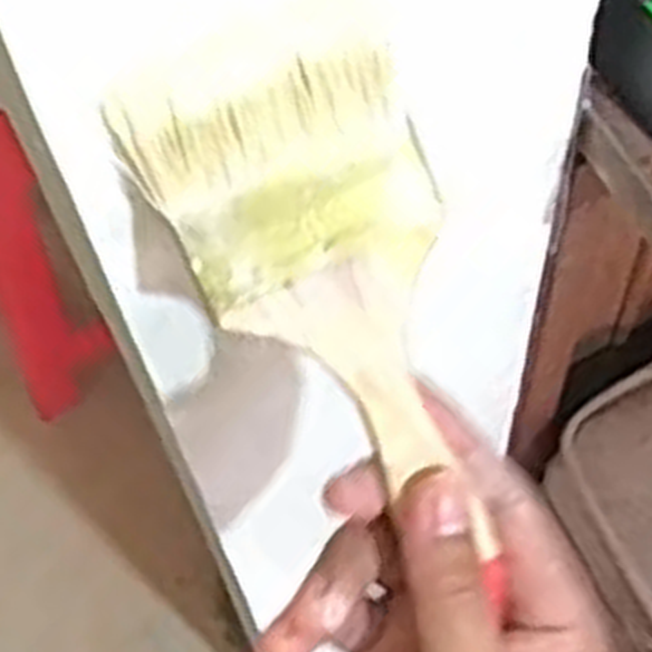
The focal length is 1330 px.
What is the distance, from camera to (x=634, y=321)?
30.12 inches

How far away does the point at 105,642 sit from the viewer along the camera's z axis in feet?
4.425

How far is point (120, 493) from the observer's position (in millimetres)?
1403

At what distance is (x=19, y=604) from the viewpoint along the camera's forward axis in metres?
1.371

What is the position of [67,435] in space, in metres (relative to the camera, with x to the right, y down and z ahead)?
(-0.273, 0.115, 1.426)

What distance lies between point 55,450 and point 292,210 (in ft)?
3.666

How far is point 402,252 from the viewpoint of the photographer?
35.1 centimetres

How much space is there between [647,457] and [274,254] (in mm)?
422

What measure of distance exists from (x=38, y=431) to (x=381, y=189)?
1.123 m

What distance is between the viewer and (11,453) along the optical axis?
4.662 feet

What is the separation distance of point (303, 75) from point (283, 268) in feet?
0.167

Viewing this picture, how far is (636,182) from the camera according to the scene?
1.432ft

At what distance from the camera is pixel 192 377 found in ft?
1.547

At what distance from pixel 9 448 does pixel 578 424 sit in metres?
0.841

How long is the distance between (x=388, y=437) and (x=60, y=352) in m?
1.092

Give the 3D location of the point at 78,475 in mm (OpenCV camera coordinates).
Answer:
(-259, 156, 1412)

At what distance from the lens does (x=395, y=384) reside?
0.362m

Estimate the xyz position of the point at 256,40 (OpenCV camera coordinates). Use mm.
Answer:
(-17, -71, 325)
